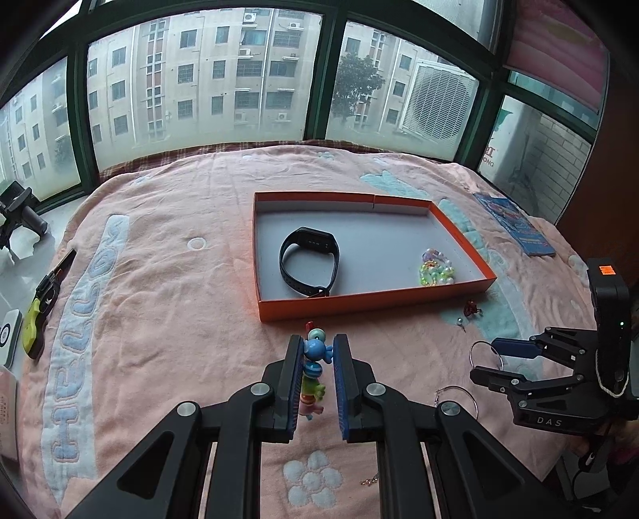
the spot at column 165, row 343 z-depth	7.2 inches
the spot at column 271, row 91 z-depth	17.8 inches
the spot at column 272, row 214 z distance from camera	13.2 inches
point-to-point distance the spot at column 213, row 178–the spot at column 165, row 343	12.8 inches
the spot at column 213, row 178 vs the spot at column 463, row 389 closest	the spot at column 463, row 389
further back: the spot at column 153, row 227 or the spot at column 270, row 458	the spot at column 153, row 227
Distance (the spot at column 271, row 91, the spot at column 272, row 214)	14.8 inches
